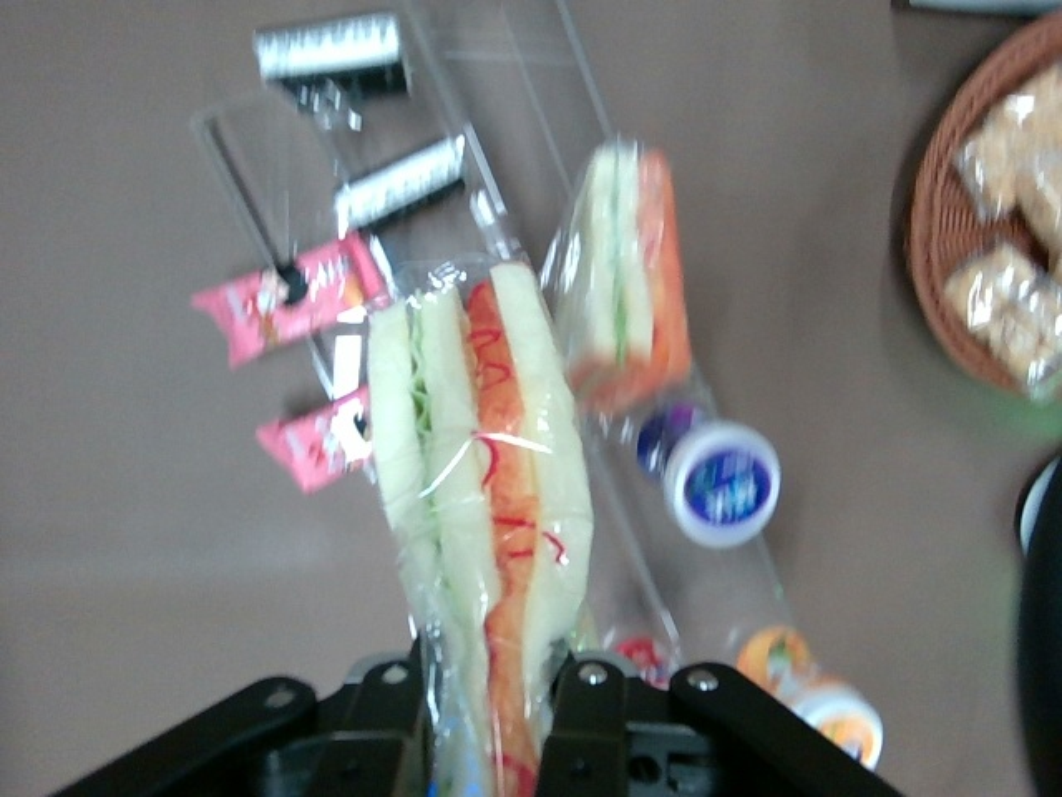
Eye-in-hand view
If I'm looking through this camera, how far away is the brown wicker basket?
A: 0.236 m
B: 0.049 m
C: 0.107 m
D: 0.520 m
D: 0.520 m
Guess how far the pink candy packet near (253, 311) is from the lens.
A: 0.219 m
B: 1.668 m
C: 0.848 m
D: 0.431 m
D: 0.431 m
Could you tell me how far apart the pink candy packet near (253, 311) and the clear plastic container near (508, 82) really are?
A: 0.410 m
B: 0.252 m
B: 0.252 m
